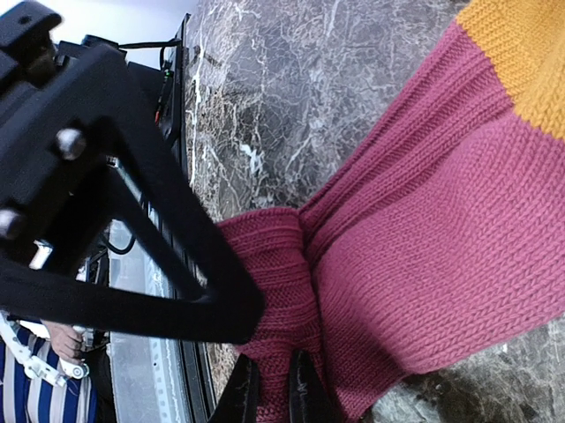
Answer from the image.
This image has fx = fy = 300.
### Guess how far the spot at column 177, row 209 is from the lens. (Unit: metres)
0.073 meters

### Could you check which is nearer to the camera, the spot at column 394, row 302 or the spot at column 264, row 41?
The spot at column 394, row 302

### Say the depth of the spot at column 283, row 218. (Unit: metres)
0.100 meters

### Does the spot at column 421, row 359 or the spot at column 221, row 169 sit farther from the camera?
The spot at column 221, row 169

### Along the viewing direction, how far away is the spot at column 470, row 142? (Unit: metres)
0.057 meters

